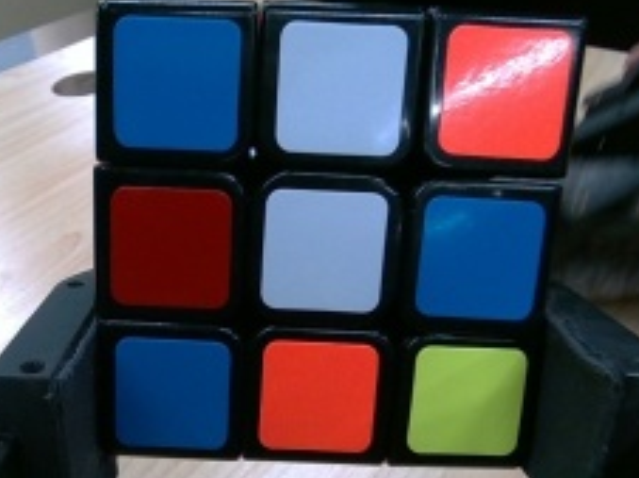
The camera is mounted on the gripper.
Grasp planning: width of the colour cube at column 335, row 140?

About 2.4 inches across.

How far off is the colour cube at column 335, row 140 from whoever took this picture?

I'd say 3.1 inches.

